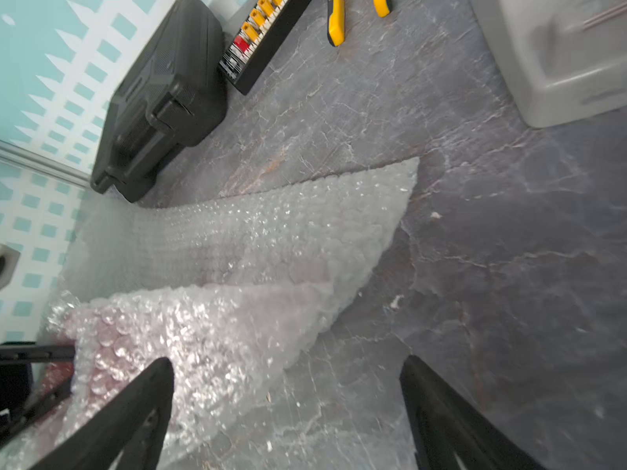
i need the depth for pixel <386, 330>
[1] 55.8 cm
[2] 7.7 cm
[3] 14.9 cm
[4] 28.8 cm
3

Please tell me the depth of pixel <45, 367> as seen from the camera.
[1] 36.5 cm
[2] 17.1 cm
2

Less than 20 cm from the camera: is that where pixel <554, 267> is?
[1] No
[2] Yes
2

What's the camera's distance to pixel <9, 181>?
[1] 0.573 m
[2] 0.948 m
1

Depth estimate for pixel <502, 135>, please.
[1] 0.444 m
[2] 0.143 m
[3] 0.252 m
2

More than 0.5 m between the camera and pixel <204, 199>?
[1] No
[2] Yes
1

